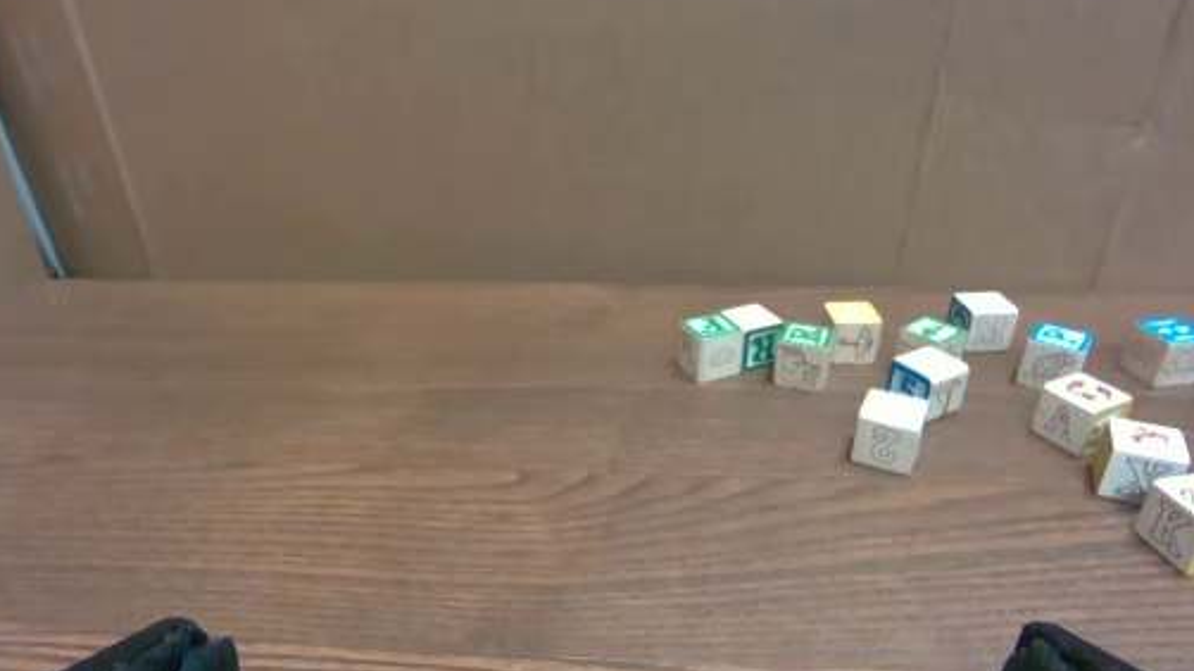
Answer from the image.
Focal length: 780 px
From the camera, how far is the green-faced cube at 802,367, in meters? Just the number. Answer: 0.462
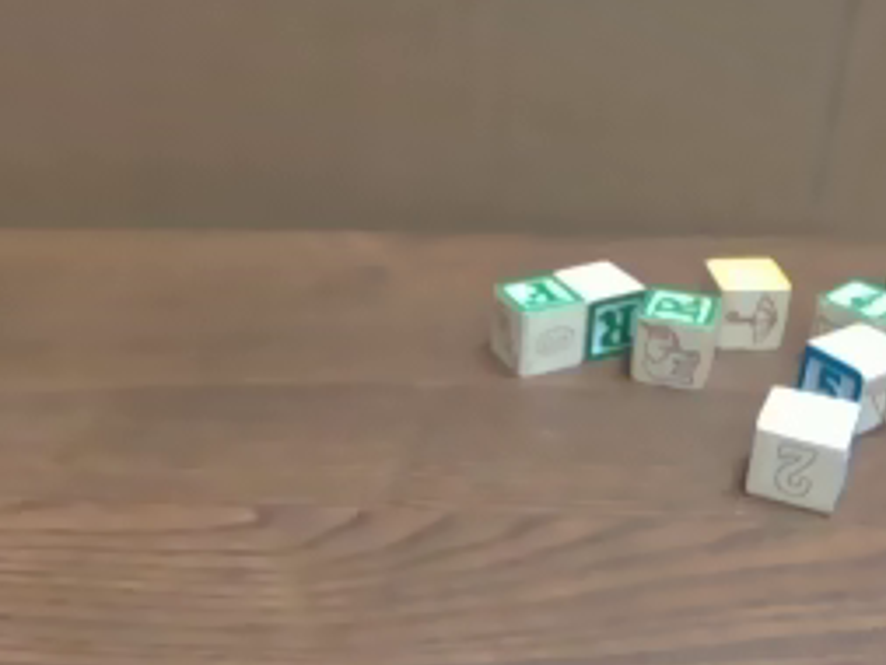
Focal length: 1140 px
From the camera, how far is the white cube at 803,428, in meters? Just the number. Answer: 0.384
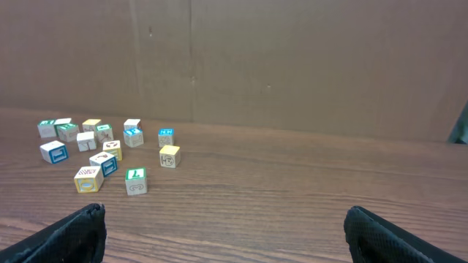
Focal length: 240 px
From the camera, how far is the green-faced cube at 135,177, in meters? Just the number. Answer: 0.368
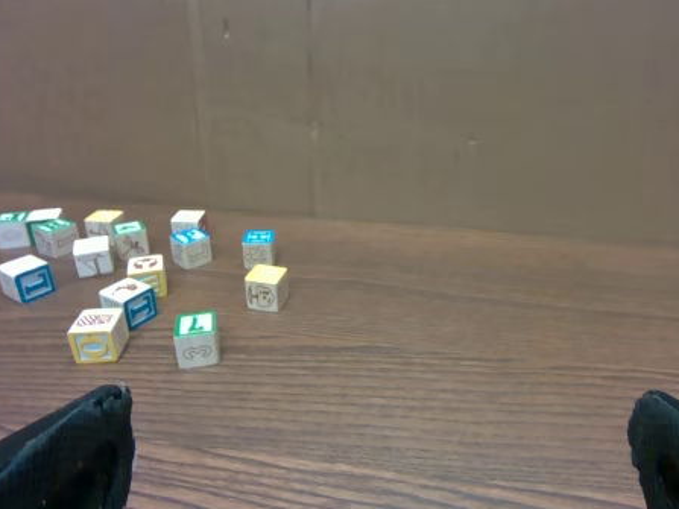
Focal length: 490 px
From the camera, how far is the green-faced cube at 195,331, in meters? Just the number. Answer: 0.368
